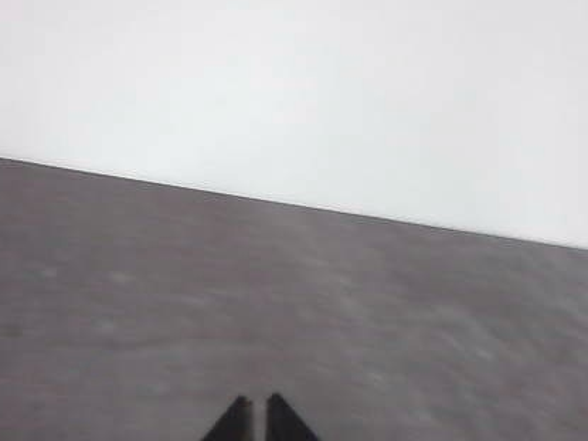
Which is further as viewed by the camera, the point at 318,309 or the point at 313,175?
the point at 313,175

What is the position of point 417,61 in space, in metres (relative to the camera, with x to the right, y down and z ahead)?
(0.153, -0.198, 0.830)

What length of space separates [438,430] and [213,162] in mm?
417

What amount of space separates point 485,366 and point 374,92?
0.360m

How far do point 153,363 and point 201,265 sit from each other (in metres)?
0.166

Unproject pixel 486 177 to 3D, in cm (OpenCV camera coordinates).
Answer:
(28.2, -6.2, 97.1)

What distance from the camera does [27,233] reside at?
2.045 ft

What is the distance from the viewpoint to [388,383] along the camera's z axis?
0.628m

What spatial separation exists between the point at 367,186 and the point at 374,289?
195mm

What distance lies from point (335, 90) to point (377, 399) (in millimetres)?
392

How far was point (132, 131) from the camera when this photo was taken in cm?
75.1

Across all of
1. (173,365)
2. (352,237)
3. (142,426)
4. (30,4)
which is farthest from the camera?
(352,237)

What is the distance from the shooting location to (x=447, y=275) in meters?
0.867

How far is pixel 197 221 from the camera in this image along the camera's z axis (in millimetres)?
757

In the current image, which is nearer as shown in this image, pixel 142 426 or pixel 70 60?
pixel 142 426

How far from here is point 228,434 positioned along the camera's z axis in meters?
0.102

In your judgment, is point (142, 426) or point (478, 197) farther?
point (478, 197)

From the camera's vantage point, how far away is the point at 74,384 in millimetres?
484

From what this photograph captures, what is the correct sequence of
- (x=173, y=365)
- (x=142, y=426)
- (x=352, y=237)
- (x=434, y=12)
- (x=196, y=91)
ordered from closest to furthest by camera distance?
(x=142, y=426), (x=173, y=365), (x=196, y=91), (x=434, y=12), (x=352, y=237)

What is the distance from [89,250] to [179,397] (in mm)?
202

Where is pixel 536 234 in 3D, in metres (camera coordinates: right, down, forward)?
(0.392, 0.024, 1.071)

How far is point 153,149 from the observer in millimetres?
773

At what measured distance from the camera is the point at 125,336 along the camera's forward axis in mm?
550
